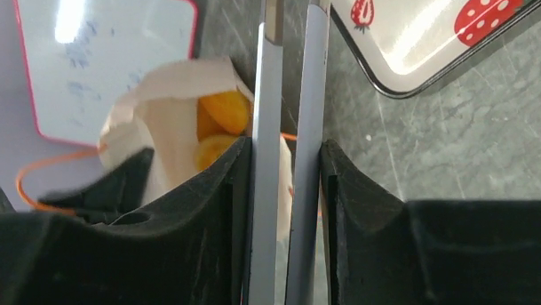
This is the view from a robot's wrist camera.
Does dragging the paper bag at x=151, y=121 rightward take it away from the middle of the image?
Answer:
no
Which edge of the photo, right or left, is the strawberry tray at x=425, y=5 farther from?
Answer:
left
